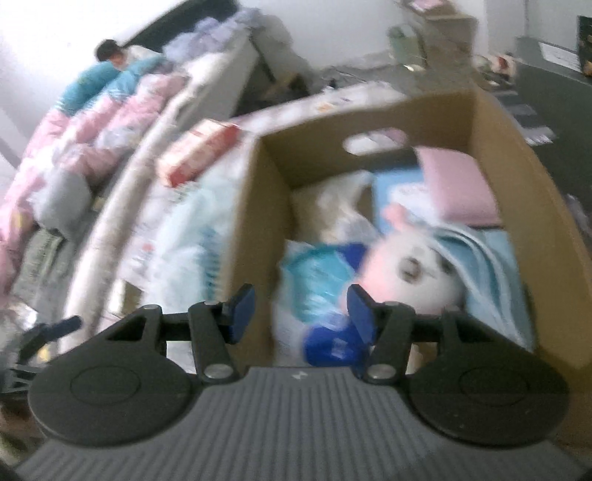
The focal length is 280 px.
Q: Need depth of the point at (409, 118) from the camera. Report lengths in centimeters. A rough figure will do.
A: Around 30 cm.
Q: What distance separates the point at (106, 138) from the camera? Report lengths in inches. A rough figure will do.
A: Around 30 in.
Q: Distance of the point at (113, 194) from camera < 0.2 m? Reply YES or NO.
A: NO.
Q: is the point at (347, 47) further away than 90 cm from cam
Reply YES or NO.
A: YES.
